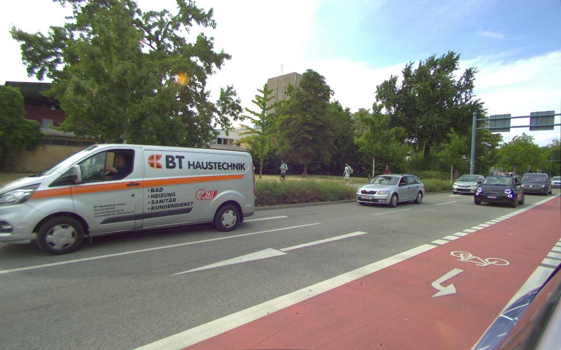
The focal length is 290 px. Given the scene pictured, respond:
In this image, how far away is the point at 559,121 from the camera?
2680 cm

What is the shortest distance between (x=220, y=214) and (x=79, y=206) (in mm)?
2892

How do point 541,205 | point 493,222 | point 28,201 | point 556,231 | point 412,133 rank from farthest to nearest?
1. point 412,133
2. point 541,205
3. point 493,222
4. point 556,231
5. point 28,201

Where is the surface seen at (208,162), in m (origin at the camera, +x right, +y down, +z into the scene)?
(-1.57, -0.21, 6.70)

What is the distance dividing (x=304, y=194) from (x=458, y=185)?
15227 millimetres

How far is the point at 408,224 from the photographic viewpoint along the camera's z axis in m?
8.46

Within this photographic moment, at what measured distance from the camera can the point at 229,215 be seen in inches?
279

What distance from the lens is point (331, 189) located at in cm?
1425

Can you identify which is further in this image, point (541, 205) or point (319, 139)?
point (319, 139)

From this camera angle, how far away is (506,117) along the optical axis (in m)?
29.7

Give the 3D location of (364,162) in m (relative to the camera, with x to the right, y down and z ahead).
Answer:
(12.70, -1.31, 42.08)

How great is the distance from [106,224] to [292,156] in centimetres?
2510

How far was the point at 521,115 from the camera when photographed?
94.3ft

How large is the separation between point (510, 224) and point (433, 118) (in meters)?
35.7

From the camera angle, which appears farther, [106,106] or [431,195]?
[431,195]

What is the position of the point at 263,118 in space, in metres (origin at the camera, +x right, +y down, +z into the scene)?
(-1.17, -4.41, 24.99)

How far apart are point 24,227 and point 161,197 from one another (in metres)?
2.18

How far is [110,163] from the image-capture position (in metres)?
5.71

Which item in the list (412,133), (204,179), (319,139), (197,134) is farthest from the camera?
(412,133)

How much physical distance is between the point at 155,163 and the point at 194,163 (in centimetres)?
85

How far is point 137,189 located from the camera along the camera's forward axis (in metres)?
5.73

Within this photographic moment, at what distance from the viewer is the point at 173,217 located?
6.23 m

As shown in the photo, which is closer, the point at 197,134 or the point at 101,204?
the point at 101,204
